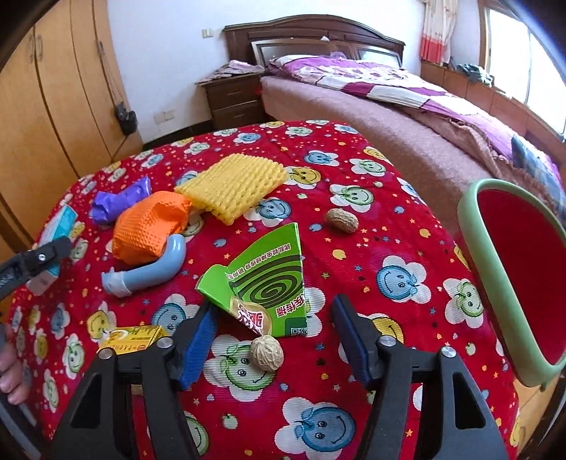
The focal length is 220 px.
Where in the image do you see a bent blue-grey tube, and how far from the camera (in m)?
(156, 269), 0.129 m

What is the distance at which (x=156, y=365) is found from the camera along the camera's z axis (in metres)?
0.060

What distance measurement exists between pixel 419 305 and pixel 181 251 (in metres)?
0.159

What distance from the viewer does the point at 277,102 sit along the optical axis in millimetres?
1182

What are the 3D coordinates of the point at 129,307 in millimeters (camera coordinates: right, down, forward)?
(-108, 47, 127)

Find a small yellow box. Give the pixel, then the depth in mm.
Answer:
[133,338], 92 mm

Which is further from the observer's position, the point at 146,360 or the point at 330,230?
the point at 330,230

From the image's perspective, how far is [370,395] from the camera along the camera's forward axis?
3.29 inches

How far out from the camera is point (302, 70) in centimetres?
110.9

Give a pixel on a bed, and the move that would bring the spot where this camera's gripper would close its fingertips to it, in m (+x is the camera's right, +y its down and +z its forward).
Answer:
(407, 117), offset (0.494, -0.517, 0.501)

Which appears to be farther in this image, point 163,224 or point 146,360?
point 163,224

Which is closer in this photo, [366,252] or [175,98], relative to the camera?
[366,252]

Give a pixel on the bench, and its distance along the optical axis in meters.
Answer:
[389,198], 0.172 meters

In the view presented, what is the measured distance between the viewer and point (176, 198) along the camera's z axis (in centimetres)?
15.5

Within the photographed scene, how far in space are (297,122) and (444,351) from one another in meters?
0.340

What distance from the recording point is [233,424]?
0.080 meters

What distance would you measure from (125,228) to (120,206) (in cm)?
7.2

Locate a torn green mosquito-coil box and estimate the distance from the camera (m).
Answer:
[272, 287], 0.123 m

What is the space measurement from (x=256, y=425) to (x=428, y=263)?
5.72 inches

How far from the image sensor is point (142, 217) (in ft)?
0.437

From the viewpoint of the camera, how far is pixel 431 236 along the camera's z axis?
0.457ft

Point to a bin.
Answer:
(474,226)

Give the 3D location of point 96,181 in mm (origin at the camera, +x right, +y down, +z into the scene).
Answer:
(-325, -109, 278)
